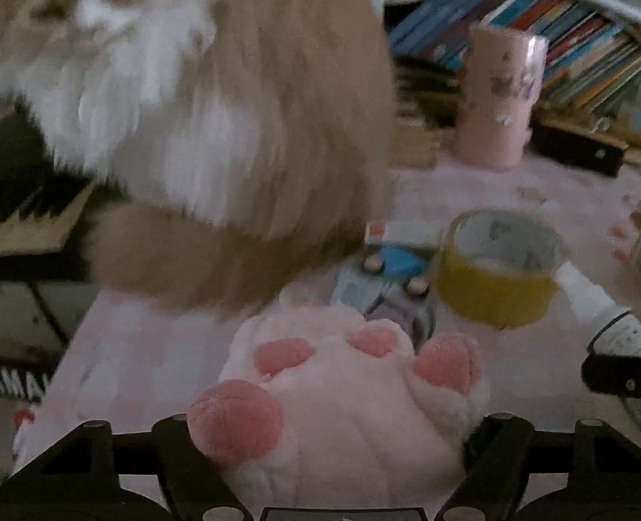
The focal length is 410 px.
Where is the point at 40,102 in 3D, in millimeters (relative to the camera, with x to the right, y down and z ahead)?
(-184, -108, 211)

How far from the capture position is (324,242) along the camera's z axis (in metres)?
0.291

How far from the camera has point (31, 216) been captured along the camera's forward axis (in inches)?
14.75

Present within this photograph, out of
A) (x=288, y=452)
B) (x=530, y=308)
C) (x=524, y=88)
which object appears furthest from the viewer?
(x=524, y=88)

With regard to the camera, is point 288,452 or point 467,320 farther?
point 467,320

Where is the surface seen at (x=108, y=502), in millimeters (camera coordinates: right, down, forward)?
(-39, 42, 57)

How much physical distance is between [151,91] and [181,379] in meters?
0.173

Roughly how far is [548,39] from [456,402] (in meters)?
0.660

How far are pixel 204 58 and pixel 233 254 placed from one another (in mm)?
130

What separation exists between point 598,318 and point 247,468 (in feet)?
0.591

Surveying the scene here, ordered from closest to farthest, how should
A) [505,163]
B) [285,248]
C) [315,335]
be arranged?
[315,335], [285,248], [505,163]

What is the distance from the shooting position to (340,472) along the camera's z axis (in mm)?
84

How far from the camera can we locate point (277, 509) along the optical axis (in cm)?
6.0

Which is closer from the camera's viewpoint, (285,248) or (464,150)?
(285,248)

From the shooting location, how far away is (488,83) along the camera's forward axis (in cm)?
38.5

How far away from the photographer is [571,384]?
210 mm

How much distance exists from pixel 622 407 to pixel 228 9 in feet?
1.123

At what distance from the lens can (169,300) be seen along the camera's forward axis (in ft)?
0.912

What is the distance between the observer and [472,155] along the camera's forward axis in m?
0.439

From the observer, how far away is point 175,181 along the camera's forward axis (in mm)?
250

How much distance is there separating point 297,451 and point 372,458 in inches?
0.68

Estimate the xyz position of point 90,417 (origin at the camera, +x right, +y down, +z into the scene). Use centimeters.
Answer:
(-13.8, 8.9, 20.4)

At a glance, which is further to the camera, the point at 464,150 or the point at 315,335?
the point at 464,150
